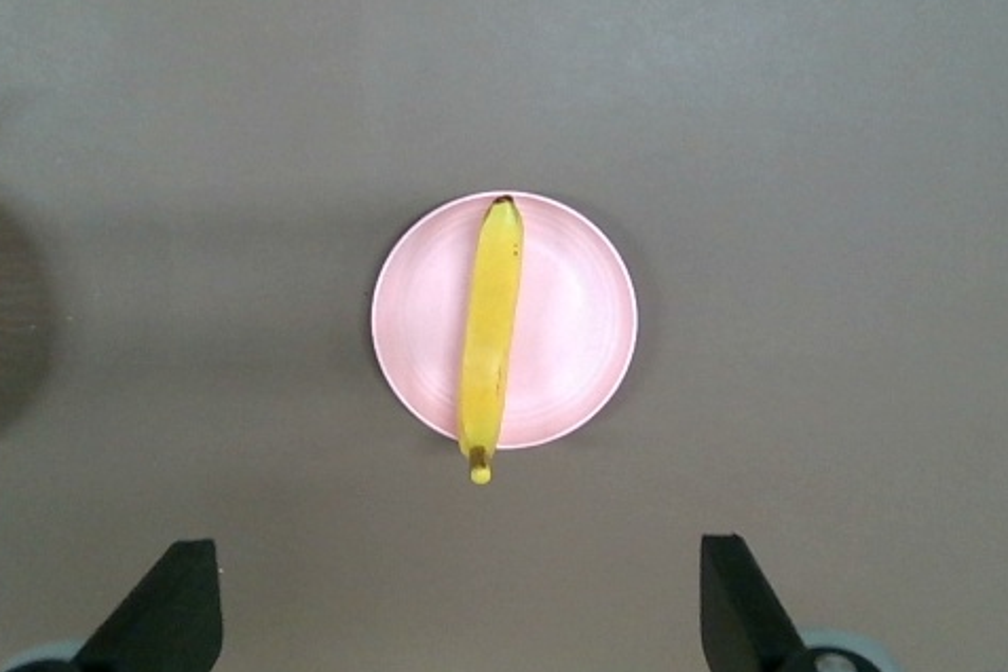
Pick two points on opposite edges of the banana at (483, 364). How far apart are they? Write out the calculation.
True size: about 20.2 cm
Opposite edges: (470, 475), (505, 198)
Size in pixels = sqrt((505 - 470)^2 + (475 - 198)^2) = 279 px
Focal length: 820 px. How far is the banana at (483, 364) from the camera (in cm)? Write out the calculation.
Depth = focal length * true size / size in pixels = 820 * 20.2 / 279 = 59.4 cm
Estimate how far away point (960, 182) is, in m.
0.613
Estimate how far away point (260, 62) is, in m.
0.599
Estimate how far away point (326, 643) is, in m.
0.683
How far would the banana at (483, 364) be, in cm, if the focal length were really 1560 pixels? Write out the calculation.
Depth = focal length * true size / size in pixels = 1560 * 20.2 / 279 = 112.9 cm
